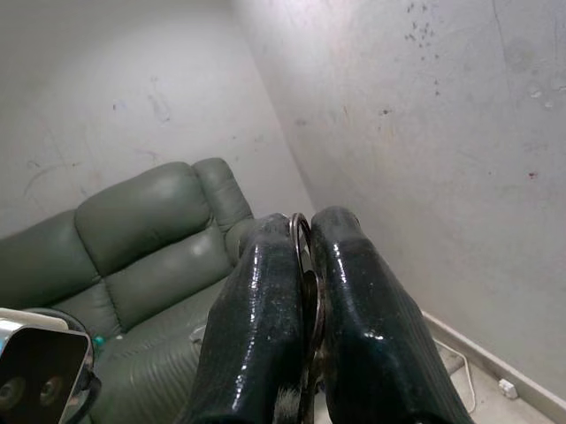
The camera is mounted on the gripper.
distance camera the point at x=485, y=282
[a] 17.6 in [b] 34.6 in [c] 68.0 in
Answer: [b] 34.6 in
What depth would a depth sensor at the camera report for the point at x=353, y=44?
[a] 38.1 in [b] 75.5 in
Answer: [a] 38.1 in
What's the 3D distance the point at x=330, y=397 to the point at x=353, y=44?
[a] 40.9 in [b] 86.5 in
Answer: [a] 40.9 in
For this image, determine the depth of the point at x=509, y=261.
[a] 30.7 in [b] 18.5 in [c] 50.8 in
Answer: [a] 30.7 in
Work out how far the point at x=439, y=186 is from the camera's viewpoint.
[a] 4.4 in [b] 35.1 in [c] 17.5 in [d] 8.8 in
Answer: [b] 35.1 in
